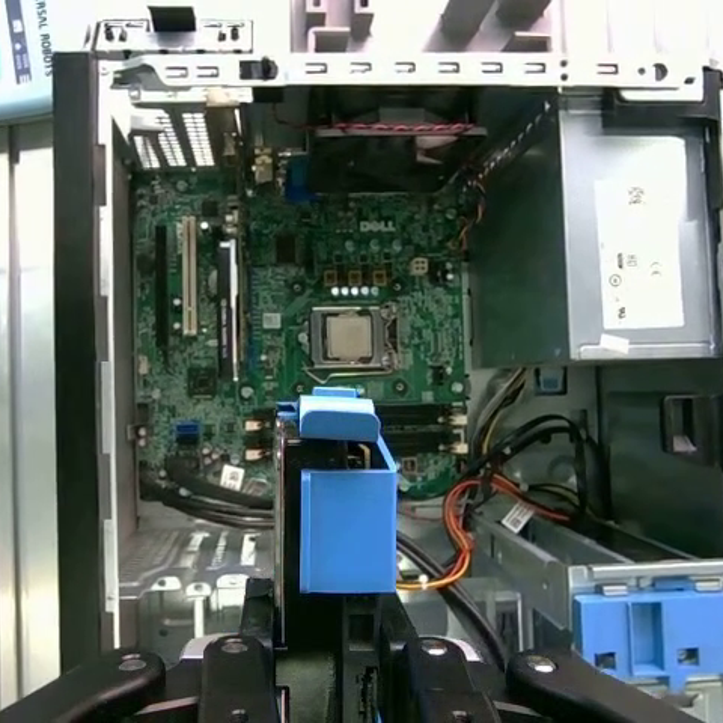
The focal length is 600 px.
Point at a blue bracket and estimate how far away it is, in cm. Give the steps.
Location: (671, 636)
Edges: (652, 590), (662, 680)
Apparent size = sqrt((662 - 652)^2 + (680 - 590)^2) = 91 px
Actual size: about 4.3 cm
Depth = focal length * actual size / apparent size = 600 * 4.3 / 91 = 28.4 cm
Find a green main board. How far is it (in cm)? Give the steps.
Location: (366, 252)
Edges: (137, 332), (464, 328)
Apparent size = sqrt((464 - 137)^2 + (332 - 328)^2) = 327 px
Actual size: about 24.3 cm
Depth = focal length * actual size / apparent size = 600 * 24.3 / 327 = 44.6 cm
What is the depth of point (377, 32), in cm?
46.4
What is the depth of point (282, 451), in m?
0.13
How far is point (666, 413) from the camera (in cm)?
30.8
